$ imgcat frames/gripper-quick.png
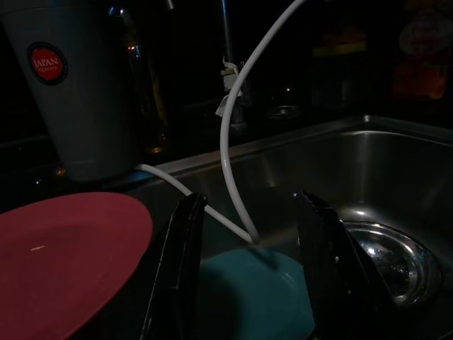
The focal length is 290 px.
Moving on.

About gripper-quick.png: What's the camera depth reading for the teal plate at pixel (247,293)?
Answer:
0.443 m
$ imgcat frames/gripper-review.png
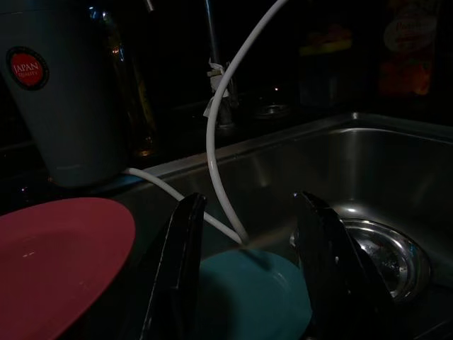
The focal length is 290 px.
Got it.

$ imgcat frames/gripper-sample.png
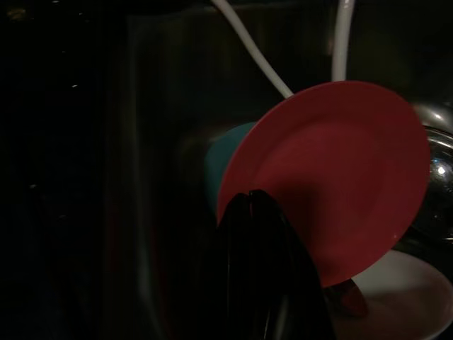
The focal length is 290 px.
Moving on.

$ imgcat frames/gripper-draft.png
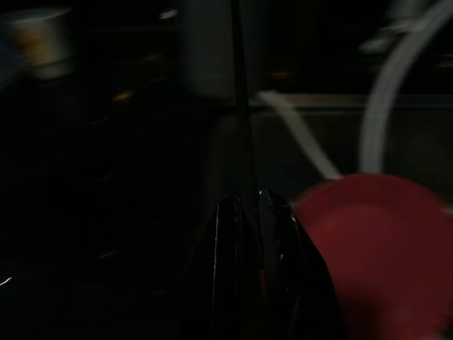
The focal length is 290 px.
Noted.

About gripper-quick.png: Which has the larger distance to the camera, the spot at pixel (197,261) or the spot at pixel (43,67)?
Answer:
The spot at pixel (43,67)
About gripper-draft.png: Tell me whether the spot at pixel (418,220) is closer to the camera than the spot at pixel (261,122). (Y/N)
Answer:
Y
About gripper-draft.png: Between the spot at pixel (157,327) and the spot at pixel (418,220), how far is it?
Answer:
0.278 m
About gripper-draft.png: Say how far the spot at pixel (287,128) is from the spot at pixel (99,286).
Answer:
0.301 m
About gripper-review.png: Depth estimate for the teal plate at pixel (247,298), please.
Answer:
0.433 m
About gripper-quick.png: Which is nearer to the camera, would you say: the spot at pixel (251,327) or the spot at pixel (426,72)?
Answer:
The spot at pixel (251,327)
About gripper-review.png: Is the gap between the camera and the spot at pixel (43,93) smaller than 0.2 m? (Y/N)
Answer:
N
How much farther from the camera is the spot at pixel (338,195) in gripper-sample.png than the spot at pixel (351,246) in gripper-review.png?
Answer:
0.173 m
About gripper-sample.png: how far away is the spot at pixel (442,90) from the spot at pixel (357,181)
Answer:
0.285 m
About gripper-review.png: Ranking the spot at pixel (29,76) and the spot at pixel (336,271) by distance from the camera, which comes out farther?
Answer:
The spot at pixel (29,76)
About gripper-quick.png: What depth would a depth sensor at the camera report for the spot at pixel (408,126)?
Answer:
0.495 m
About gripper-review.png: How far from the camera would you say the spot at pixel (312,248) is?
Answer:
0.087 m
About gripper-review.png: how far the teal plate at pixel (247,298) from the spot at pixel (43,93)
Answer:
0.385 m
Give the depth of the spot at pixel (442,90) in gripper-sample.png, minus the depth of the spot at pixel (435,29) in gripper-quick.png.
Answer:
-0.071 m
